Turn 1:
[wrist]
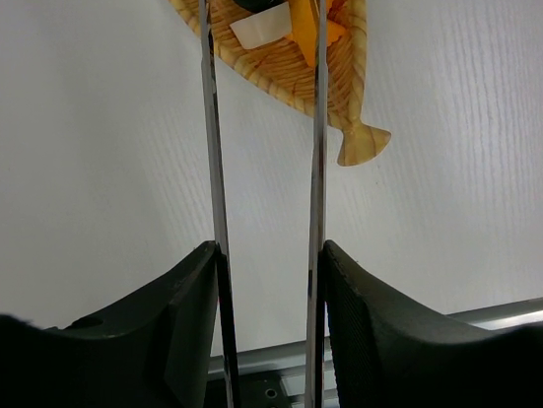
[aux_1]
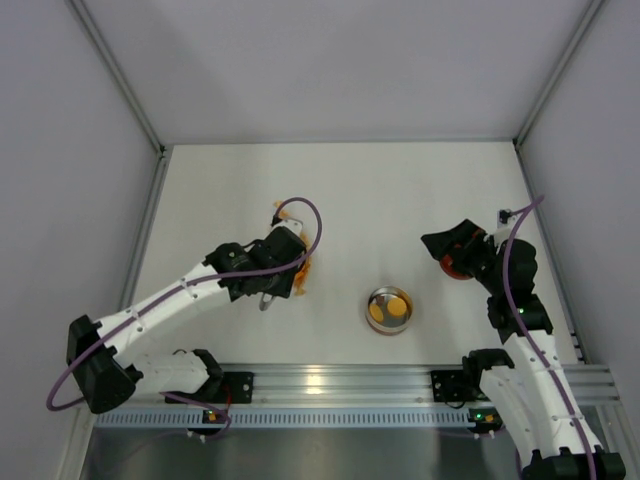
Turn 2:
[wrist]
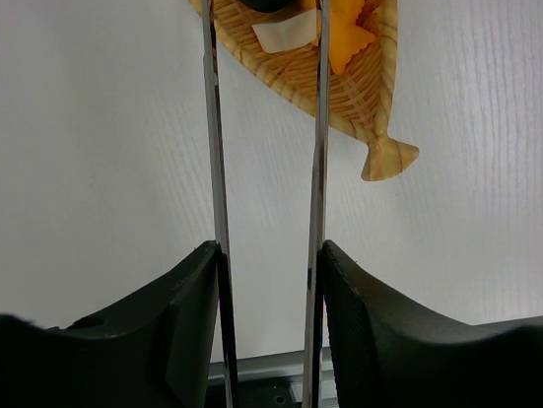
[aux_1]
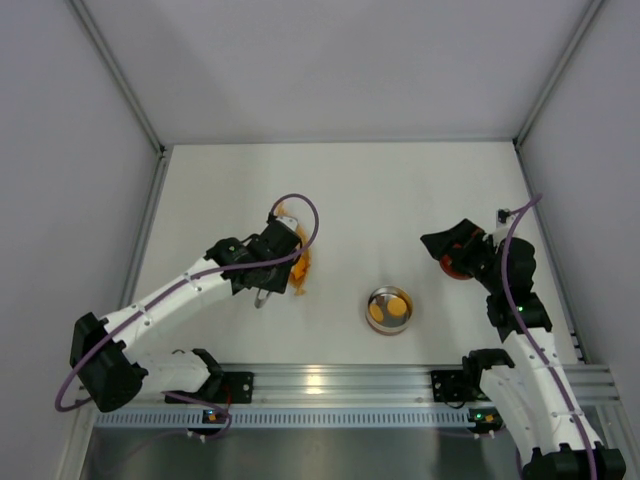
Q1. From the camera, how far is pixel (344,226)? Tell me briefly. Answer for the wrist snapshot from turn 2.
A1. Pixel (344,226) has a depth from the camera of 28 cm.

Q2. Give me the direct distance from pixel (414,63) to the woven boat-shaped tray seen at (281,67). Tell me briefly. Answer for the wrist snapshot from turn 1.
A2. Straight-line distance, pixel (414,63) to the woven boat-shaped tray seen at (281,67): 9 cm.

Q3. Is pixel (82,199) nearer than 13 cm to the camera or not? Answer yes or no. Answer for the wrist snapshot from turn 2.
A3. No

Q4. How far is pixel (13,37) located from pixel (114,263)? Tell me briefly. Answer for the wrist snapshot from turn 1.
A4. A string stretched from pixel (13,37) to pixel (114,263) would measure 18 cm.

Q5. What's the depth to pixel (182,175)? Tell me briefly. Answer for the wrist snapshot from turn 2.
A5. Looking through the camera, pixel (182,175) is about 28 cm away.

